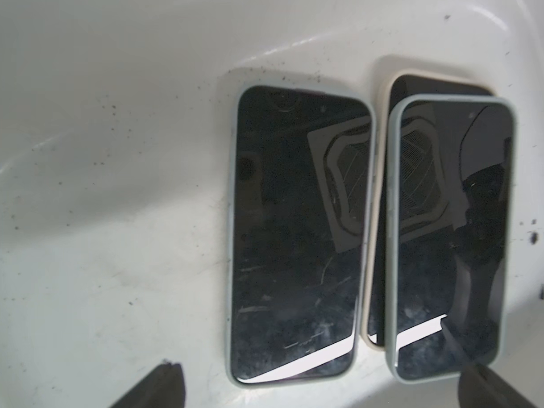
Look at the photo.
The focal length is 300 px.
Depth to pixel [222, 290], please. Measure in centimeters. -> 16.3 cm.
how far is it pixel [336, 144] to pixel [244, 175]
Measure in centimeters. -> 4.8 cm.
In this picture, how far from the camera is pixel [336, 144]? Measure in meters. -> 0.149 m.
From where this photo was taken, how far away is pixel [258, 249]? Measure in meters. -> 0.152 m.
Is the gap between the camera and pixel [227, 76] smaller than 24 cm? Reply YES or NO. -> YES.
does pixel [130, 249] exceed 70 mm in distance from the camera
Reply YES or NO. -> YES.
